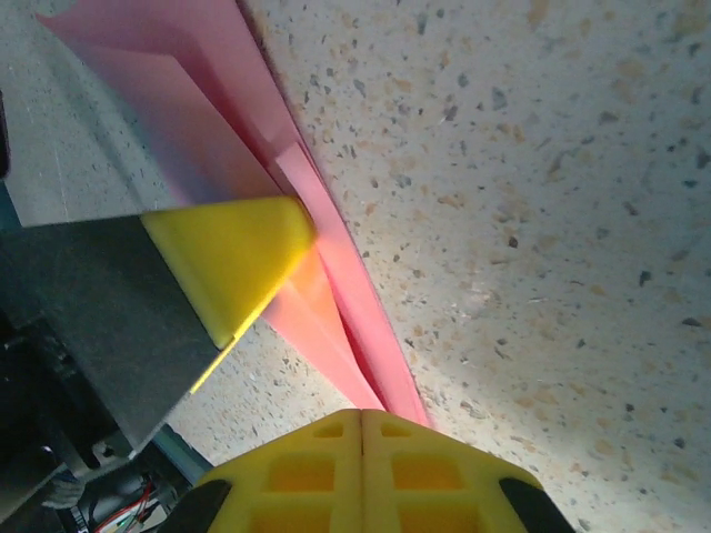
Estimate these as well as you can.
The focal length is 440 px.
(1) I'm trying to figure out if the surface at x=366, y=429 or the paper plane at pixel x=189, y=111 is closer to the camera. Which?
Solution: the surface at x=366, y=429
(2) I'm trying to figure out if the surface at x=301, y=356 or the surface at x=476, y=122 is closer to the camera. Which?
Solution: the surface at x=476, y=122
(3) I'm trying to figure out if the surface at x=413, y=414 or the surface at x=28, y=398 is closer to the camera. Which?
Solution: the surface at x=28, y=398
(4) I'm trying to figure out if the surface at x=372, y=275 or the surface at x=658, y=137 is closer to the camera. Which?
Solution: the surface at x=658, y=137
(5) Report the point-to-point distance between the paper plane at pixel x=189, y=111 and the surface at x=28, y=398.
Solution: about 10.2 cm
